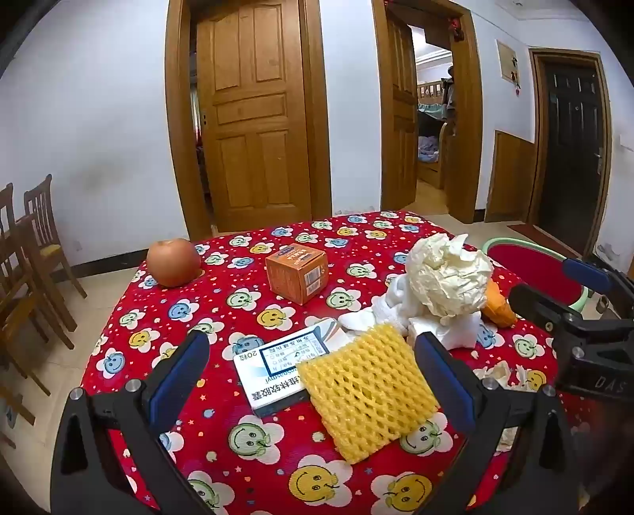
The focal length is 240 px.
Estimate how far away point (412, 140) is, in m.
2.00
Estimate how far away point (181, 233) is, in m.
1.48
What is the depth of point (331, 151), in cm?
140.6
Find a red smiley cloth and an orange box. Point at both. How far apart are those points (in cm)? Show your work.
Red smiley cloth: at (280, 464), depth ~ 11.2 cm
Orange box: at (298, 269), depth ~ 22.9 cm
Offset in the image plane ~ 11.9 cm
Depth offset = 22.9 - 11.2 = 11.7 cm
Straight-line distance = sqrt(offset in the image plane**2 + depth offset**2) = sqrt(11.9**2 + 11.7**2) = 16.7 cm
